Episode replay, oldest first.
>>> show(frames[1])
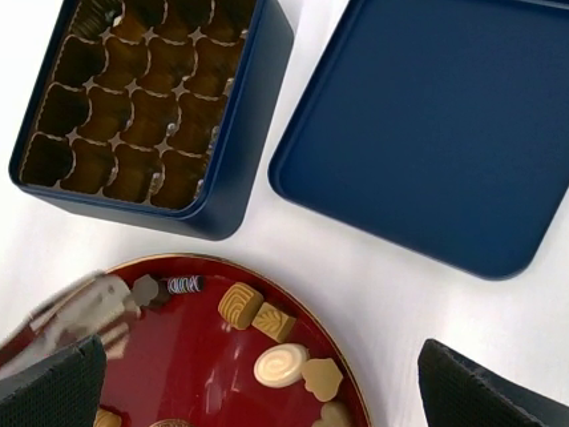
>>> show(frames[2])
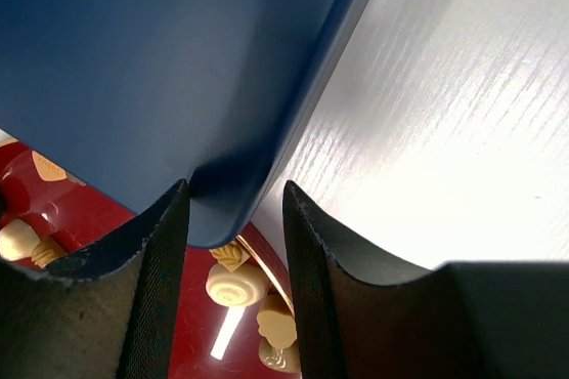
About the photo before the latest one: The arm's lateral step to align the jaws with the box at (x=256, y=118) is 0.7 cm to the left.
